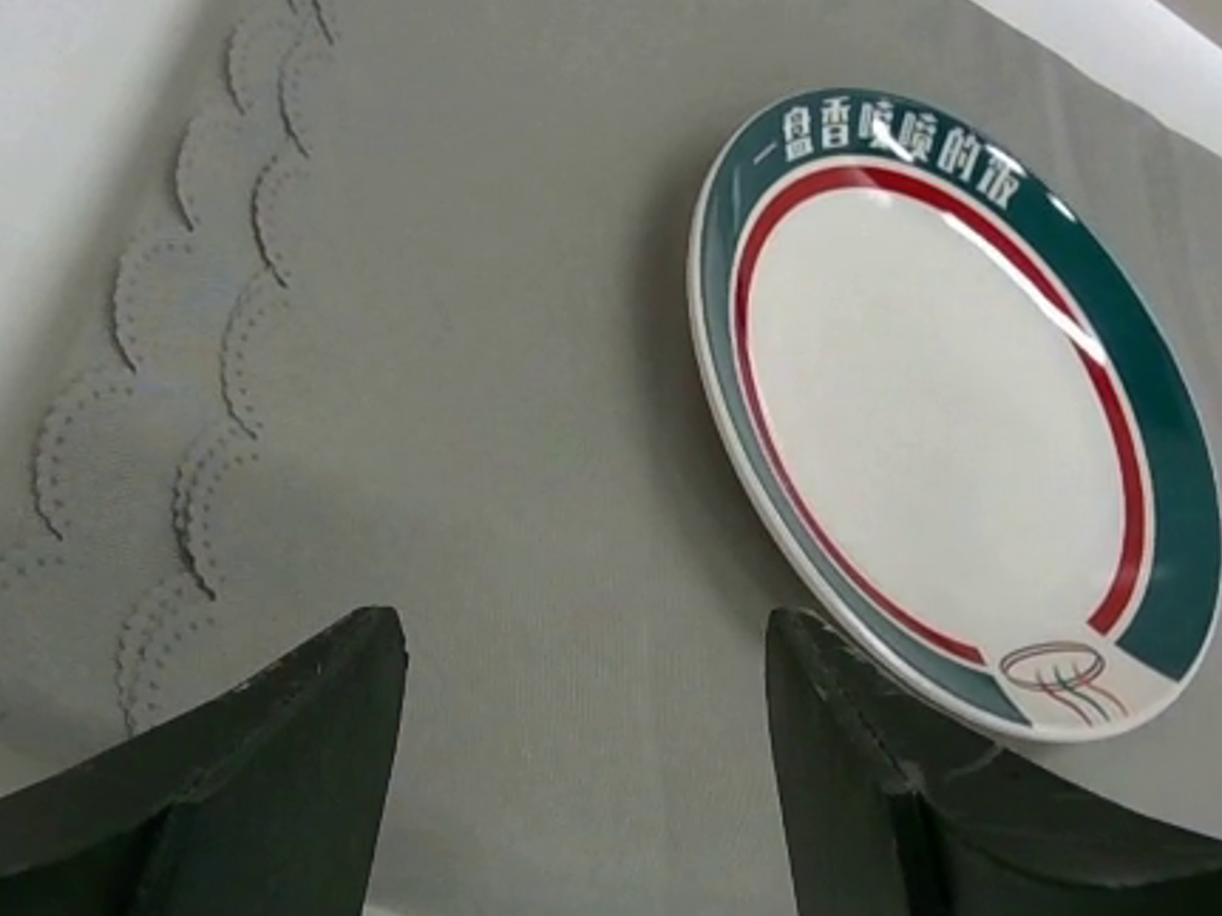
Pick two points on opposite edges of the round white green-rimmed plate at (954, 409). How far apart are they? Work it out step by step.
Physical span: about 19.5 cm
Edge pixels: (771, 109), (1139, 722)
Span in the image = sqrt((1139 - 771)^2 + (722 - 109)^2) = 715 px
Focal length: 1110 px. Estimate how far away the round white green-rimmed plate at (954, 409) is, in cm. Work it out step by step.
Distance from the camera = focal length * physical span / span in the image = 1110 * 19.5 / 715 = 30.3 cm
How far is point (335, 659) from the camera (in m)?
0.120
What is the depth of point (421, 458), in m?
0.233
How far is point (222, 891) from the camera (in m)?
0.084
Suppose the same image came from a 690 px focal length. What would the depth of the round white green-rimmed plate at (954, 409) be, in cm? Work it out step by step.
Distance from the camera = focal length * physical span / span in the image = 690 * 19.5 / 715 = 18.8 cm
